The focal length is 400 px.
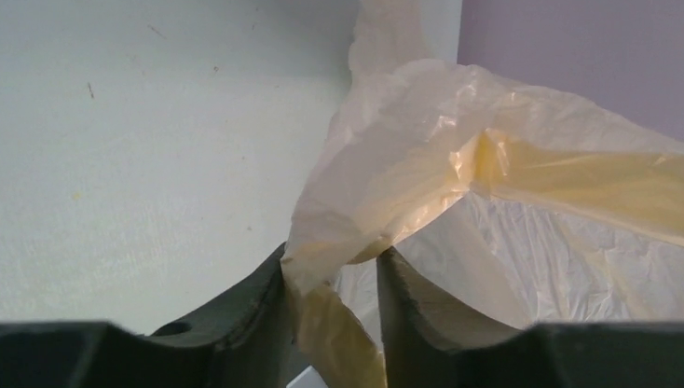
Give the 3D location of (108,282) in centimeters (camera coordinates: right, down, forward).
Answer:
(-18.5, 7.0, 31.3)

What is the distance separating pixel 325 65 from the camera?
45.9cm

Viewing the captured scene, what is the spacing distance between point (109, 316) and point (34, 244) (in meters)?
0.086

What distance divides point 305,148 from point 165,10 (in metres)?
0.203

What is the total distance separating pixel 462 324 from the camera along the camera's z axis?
72 millimetres

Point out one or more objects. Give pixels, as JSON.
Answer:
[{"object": "yellow band", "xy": [345, 339]}]

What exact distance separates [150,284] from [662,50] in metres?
0.775

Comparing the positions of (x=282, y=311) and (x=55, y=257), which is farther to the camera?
(x=55, y=257)

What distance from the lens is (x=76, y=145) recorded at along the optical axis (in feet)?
0.902

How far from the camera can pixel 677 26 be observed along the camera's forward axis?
600mm

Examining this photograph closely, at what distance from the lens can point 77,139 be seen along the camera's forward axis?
0.275 meters

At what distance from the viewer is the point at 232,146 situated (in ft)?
1.249

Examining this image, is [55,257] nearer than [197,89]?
Yes

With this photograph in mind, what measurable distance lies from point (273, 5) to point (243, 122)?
116 mm

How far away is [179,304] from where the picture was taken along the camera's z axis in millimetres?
371

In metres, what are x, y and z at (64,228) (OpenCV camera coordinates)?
(-0.197, 0.024, 0.280)

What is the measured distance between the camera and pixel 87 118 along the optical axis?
0.908 feet

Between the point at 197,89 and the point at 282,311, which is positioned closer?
the point at 282,311
